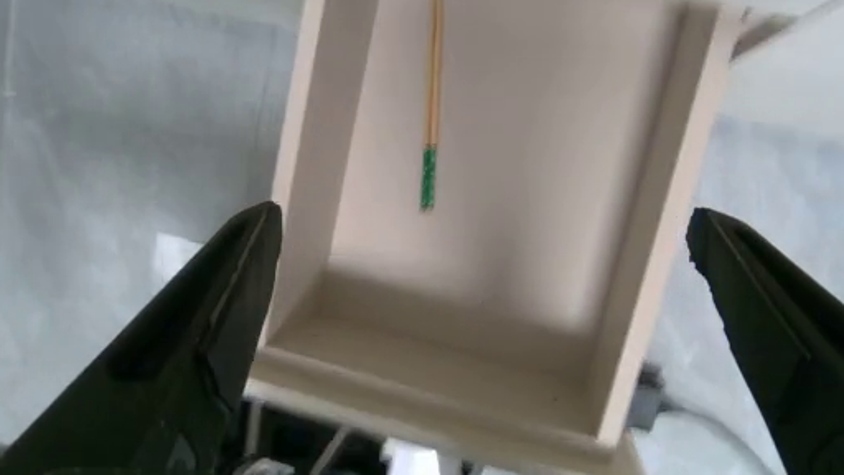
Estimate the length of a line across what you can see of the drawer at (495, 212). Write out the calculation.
Physical size ≈ 35.1 cm
Endpoints: (276, 170), (674, 247)
Apparent size = √((674 − 276)² + (247 − 170)²) = 405 px
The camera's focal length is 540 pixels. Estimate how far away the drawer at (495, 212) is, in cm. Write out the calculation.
Distance from the camera = focal length × physical size ÷ apparent size = 540 × 35.1 ÷ 405 = 46.8 cm
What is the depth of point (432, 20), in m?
0.58
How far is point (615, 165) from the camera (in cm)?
58.1
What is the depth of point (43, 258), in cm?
116.2
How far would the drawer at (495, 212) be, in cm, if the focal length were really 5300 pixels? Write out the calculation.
Distance from the camera = focal length × physical size ÷ apparent size = 5300 × 35.1 ÷ 405 = 459.3 cm
